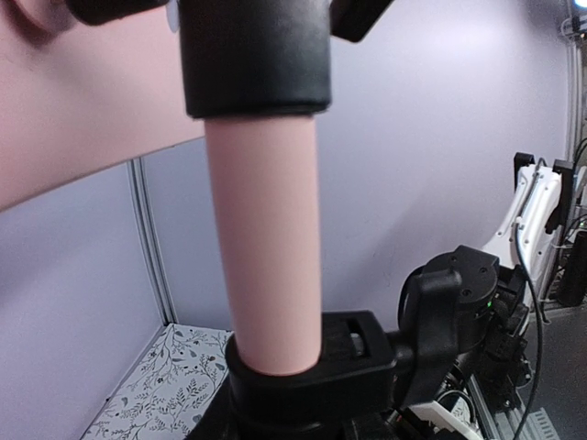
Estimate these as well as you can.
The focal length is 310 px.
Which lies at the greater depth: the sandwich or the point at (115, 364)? This image doesn't seem to have a sandwich in it.
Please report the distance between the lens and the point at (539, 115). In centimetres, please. around 52.0 cm
